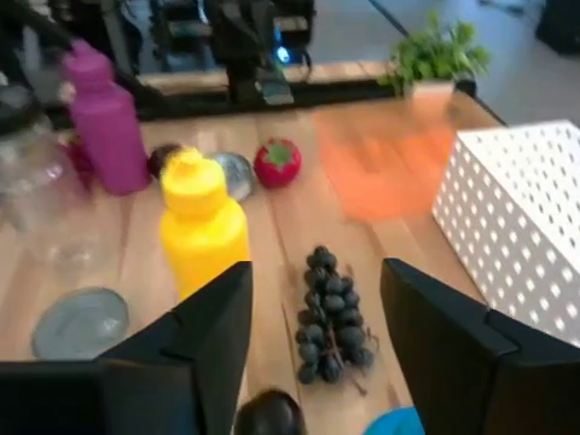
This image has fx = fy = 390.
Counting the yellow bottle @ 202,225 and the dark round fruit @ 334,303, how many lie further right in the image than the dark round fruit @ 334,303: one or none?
none
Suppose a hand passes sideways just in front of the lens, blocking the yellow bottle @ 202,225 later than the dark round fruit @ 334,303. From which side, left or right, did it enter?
right
